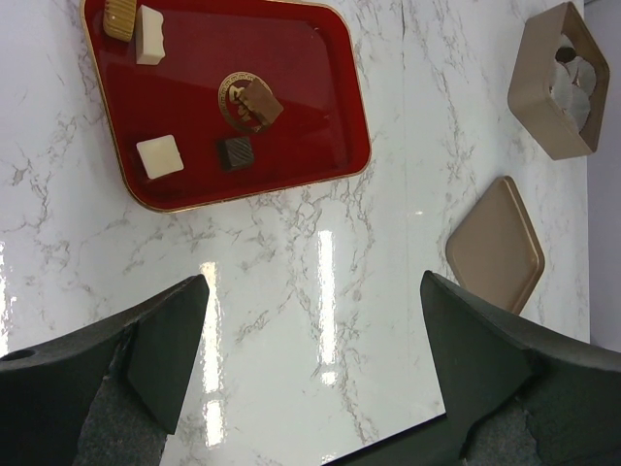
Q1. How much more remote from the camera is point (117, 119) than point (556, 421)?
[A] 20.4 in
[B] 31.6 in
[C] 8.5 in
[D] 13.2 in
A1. C

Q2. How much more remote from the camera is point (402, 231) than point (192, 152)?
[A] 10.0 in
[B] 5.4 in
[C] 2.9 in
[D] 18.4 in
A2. B

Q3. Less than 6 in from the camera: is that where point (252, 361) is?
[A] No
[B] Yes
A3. A

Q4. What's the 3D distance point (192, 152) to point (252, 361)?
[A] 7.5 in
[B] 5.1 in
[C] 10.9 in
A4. A

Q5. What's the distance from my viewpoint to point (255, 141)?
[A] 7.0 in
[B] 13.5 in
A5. B

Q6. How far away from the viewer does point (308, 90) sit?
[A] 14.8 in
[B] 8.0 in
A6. A

